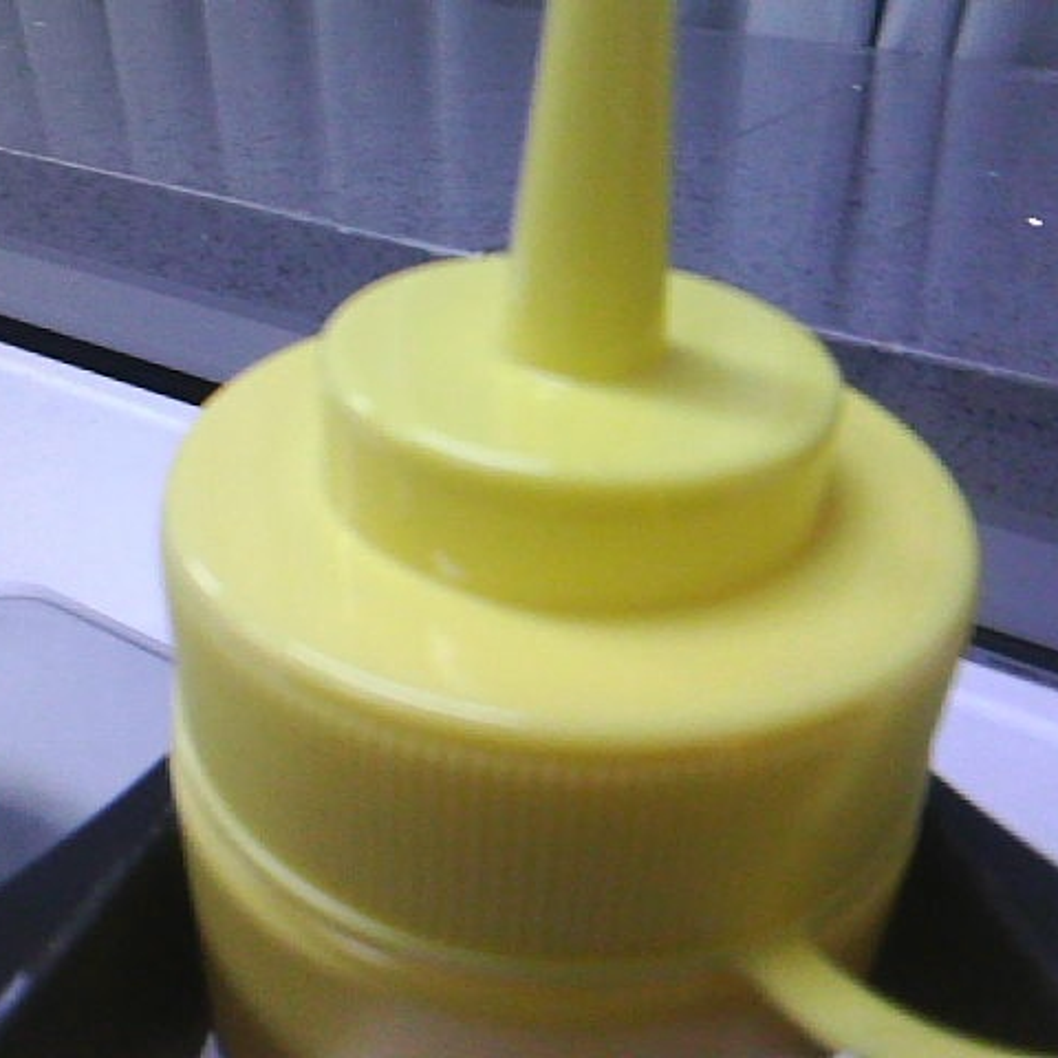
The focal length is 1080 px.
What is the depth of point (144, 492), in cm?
41.1
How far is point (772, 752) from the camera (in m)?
0.06
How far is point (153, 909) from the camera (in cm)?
8.1
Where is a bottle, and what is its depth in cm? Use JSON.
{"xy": [571, 600], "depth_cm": 6.8}
